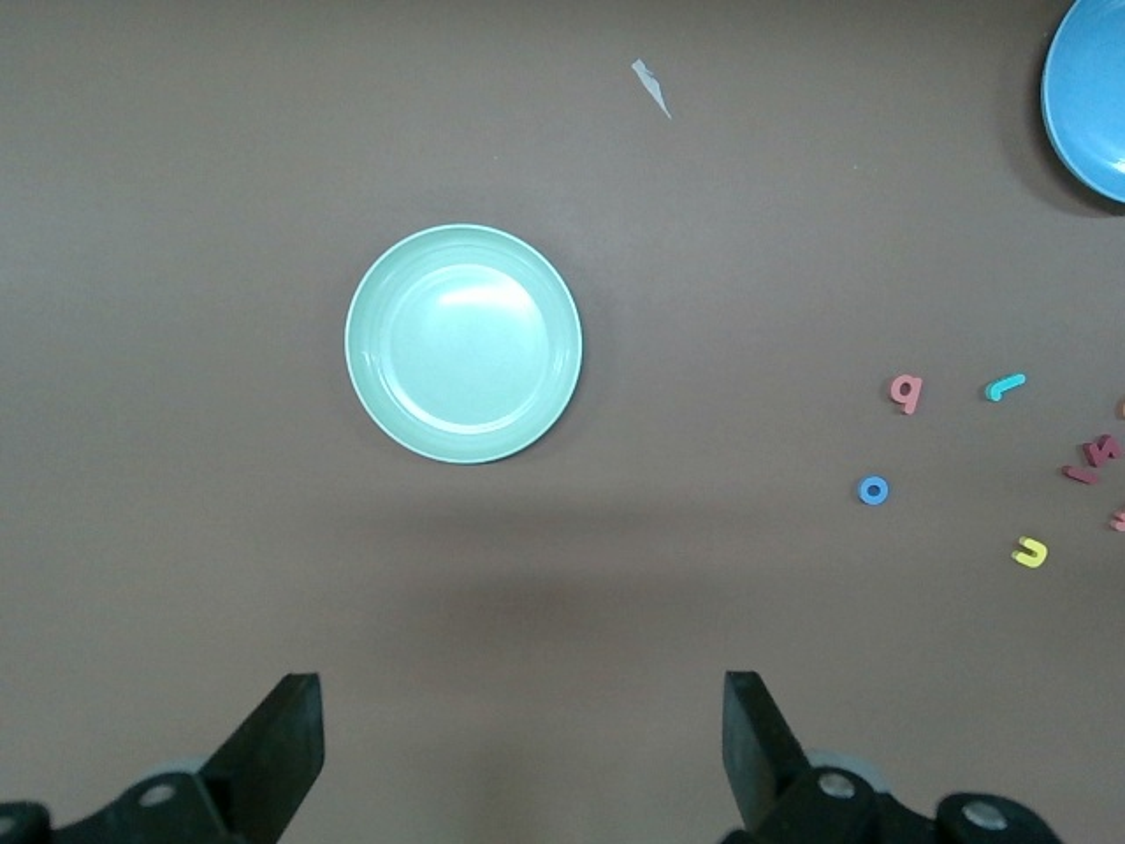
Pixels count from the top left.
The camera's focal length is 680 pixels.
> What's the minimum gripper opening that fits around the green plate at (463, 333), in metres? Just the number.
0.198
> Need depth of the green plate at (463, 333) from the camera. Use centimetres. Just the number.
58.5
